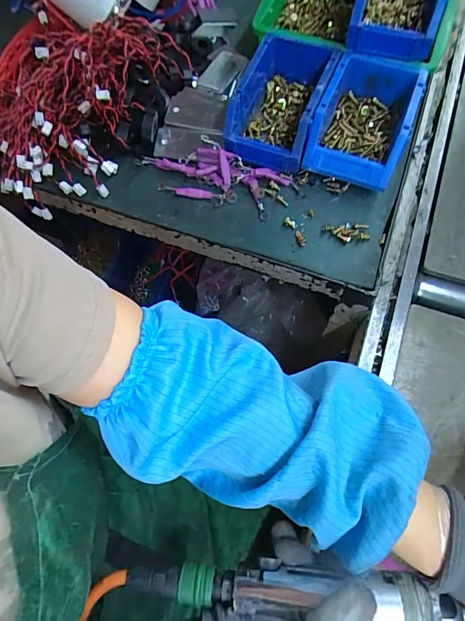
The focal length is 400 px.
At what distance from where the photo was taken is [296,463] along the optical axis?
0.801 ft

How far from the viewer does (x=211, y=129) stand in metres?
0.513

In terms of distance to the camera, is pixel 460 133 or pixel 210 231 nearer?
pixel 210 231

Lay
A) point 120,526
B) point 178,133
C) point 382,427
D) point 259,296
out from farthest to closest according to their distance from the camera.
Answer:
point 259,296 → point 178,133 → point 120,526 → point 382,427

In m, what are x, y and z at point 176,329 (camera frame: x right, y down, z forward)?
(-0.036, 0.012, 0.255)

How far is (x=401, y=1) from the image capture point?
0.536m

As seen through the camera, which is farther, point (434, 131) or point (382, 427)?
point (434, 131)

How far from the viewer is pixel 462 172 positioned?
54.9 cm

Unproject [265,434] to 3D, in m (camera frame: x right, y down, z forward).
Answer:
(0.022, 0.080, 0.256)

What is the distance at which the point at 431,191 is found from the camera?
1.732ft

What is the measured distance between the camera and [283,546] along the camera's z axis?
10.94 inches

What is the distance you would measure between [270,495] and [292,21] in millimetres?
659

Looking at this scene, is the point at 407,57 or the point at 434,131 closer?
the point at 407,57

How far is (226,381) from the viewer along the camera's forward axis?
0.270 m

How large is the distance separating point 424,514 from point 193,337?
0.188m

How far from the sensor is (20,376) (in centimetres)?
22.1

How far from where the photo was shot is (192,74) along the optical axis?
1.761ft

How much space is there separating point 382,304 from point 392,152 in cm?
17.8

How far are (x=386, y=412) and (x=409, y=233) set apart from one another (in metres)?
0.308

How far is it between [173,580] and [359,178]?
1.494ft

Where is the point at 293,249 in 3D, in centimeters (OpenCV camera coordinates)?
(7.2, -7.1, 46.8)

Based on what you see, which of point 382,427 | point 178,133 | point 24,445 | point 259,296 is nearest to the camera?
point 24,445

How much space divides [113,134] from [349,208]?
1.007 feet
